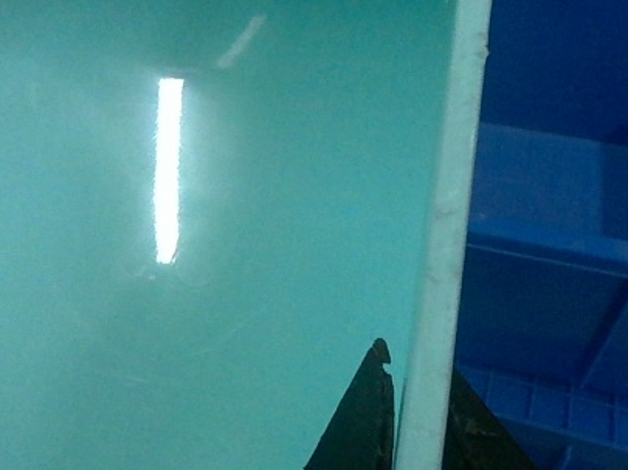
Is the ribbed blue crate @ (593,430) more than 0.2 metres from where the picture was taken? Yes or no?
yes
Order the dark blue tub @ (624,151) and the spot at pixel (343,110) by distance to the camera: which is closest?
the spot at pixel (343,110)
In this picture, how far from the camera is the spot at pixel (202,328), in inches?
around 6 inches
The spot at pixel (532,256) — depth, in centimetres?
around 36 centimetres
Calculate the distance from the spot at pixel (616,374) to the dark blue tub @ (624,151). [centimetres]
around 34 centimetres
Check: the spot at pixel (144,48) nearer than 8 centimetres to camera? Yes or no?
no
